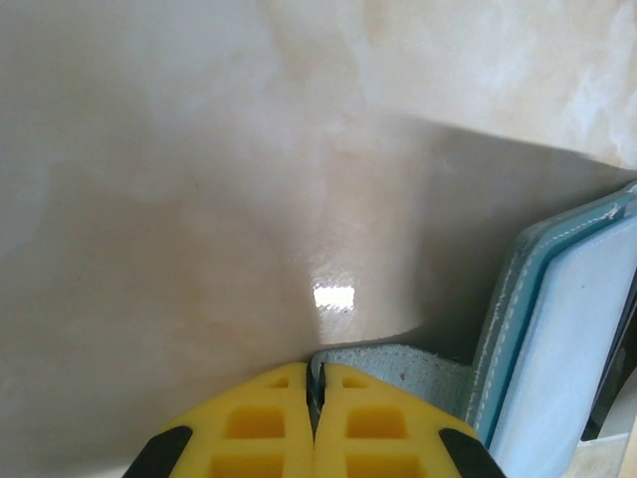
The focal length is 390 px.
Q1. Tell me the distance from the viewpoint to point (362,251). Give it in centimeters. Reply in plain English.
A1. From where the picture was taken, point (362,251) is about 8.8 centimetres away.

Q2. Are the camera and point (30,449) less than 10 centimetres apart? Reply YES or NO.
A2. YES

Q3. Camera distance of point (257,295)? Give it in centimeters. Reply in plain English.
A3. Measured from the camera, point (257,295) is 8.1 centimetres away.

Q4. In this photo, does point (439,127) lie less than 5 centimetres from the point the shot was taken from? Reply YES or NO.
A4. NO

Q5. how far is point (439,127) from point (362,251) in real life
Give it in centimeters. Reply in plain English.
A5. A straight line from point (362,251) to point (439,127) would be 3.1 centimetres long.

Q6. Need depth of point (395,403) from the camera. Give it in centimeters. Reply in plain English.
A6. Point (395,403) is at a depth of 7.1 centimetres.

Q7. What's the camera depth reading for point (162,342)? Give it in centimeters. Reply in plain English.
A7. The camera depth at point (162,342) is 7.7 centimetres.

